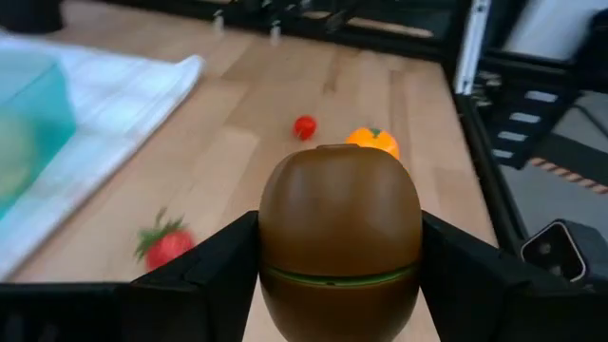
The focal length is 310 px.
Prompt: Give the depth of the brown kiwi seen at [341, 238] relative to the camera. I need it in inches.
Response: 3.1 in.

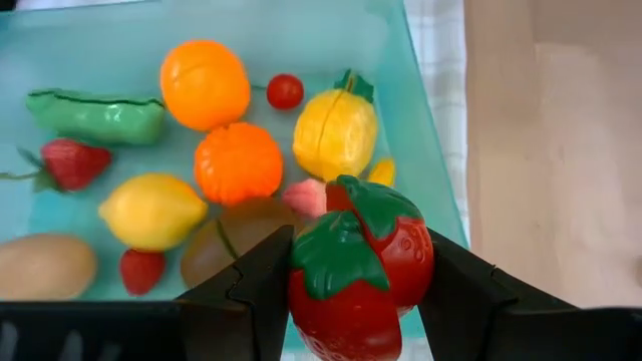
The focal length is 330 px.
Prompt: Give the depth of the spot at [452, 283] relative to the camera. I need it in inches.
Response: 2.9 in.

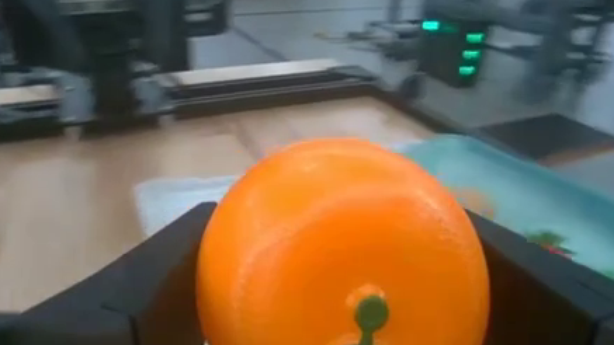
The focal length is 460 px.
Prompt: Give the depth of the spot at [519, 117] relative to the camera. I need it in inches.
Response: 111.1 in.

